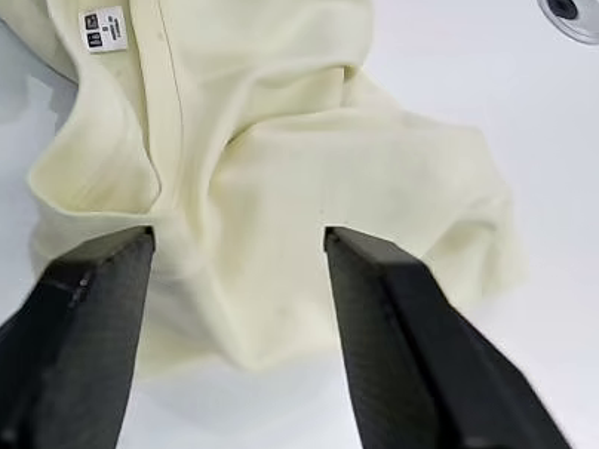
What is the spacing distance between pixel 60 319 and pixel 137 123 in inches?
3.92

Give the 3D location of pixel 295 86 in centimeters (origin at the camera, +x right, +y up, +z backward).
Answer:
(-0.2, 5.7, -18.6)

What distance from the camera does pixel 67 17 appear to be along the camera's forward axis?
148mm

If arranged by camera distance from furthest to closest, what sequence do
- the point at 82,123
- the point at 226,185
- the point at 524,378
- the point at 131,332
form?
the point at 226,185 → the point at 82,123 → the point at 131,332 → the point at 524,378

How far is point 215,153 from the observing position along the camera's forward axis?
161mm

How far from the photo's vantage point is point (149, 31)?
0.165m

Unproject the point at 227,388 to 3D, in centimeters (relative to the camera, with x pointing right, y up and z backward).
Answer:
(-2.6, -5.9, -16.2)

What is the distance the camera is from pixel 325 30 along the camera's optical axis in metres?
0.194

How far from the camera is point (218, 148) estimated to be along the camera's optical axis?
16.2cm

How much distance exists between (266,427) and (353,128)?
0.116 metres

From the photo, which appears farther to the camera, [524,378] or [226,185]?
[226,185]

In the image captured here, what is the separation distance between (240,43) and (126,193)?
81 millimetres

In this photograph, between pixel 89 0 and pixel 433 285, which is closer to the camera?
pixel 433 285

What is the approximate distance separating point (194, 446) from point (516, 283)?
160mm

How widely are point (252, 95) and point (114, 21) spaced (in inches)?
2.32

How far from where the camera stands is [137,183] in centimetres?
14.0

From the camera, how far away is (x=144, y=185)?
0.462 ft

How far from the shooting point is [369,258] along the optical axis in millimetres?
77

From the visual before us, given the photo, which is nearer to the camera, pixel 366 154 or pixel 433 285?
pixel 433 285

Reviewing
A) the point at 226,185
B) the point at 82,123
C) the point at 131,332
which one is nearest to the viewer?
the point at 131,332

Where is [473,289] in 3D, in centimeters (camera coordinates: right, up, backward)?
(7.4, -2.8, -20.6)

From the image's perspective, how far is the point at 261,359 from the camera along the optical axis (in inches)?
5.62
